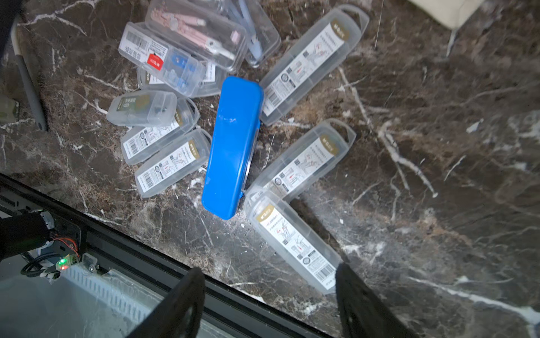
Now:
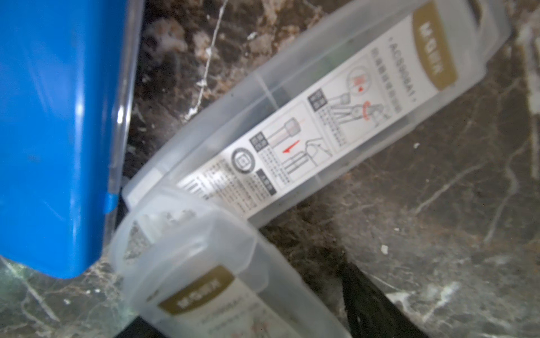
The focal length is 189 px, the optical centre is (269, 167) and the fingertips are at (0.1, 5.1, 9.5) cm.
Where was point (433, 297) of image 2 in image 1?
[372, 249]
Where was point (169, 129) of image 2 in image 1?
[257, 172]
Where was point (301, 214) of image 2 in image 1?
[303, 204]
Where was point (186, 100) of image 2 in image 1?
[262, 163]
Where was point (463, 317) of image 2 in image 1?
[393, 264]
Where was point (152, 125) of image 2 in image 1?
[252, 171]
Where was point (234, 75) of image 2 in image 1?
[277, 154]
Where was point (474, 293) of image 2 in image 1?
[395, 249]
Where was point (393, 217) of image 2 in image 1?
[342, 205]
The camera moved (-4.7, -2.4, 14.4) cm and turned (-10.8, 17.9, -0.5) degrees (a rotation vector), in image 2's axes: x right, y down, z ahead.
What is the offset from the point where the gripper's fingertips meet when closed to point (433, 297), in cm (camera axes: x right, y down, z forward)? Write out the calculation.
Match in image 1: (372, 249)
Lens distortion: small
Without the rotation = (372, 249) rotated by (10.8, -17.9, 0.5) degrees = (301, 204)
Shift in x = 301 - 433 = -132 px
Pixels from centre = 301 - 269 = 32 px
Depth = (focal length * move right - pixels from centre * move ahead) / shift = (189 * (-4.7) - 32 * 14.4) / (-132) = (-888.3 - 460.8) / (-132) = -1349.1 / (-132) = 10.2 cm
Right of the camera ~ 8.9 cm
Down from the camera ~ 6.6 cm
From the fingertips = (right, down, depth) - fingertips = (8.9, 6.6, 10.2) - (0.1, 5.1, 9.5) = (8.8, 1.5, 0.7) cm
Between the fingers? no
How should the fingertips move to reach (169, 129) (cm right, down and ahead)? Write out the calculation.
Match in image 1: (257, 172)
Lens distortion: small
Without the rotation = (257, 172) rotated by (10.8, -17.9, 0.5) degrees = (194, 134)
Shift in x = 194 - 169 = 25 px
Pixels from centre = 194 - 269 = -75 px
Depth = (focal length * move right - pixels from centre * move ahead) / shift = (189 * (-4.7) - (-75) * 14.4) / 25 = (-888.3 - (-1080)) / 25 = 191.7 / 25 = 7.7 cm
Right of the camera = (x - centre x) * depth / focal length = (169 - 269) * 7.7 / 189 = -4.1 cm
Down from the camera = (y - centre y) * depth / focal length = (129 - 167) * 7.7 / 189 = -1.5 cm
From the fingertips = (right, down, depth) - fingertips = (-4.1, -1.5, 7.7) - (0.1, 5.1, 9.5) = (-4.2, -6.6, -1.8) cm
Between the fingers? no
